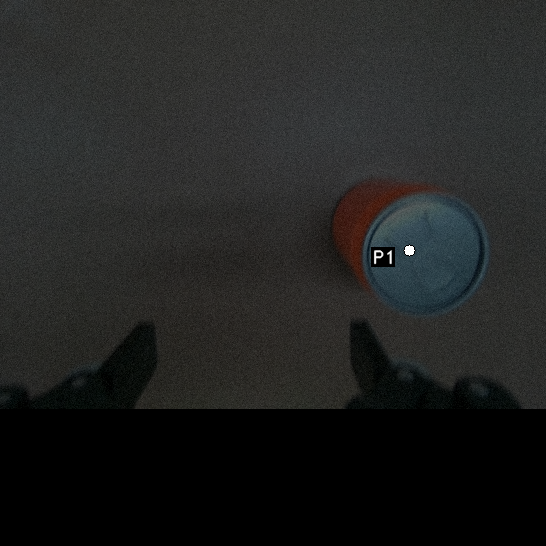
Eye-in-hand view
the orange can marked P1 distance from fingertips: 0.328 m
